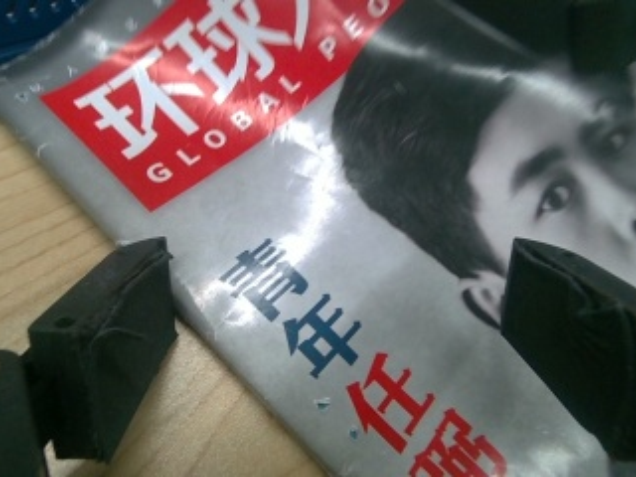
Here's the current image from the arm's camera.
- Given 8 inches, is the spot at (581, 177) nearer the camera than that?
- Yep.
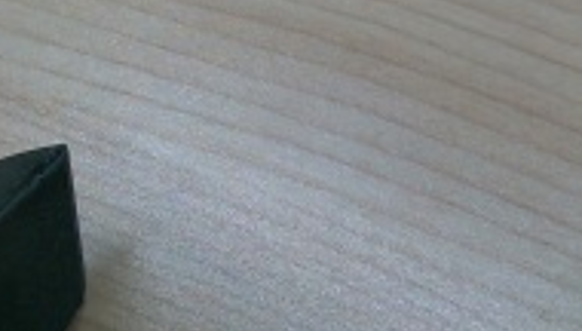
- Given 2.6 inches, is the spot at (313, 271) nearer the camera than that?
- Nope.
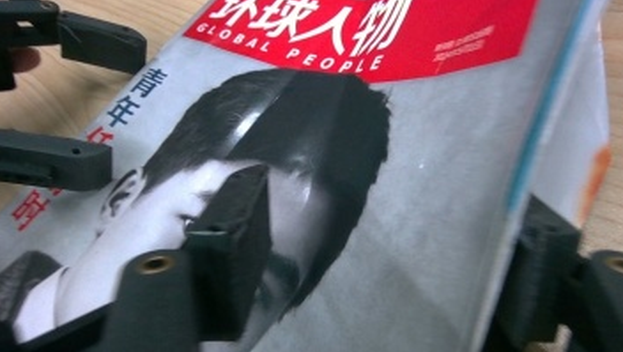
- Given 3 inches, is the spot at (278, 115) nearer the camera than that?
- Nope.
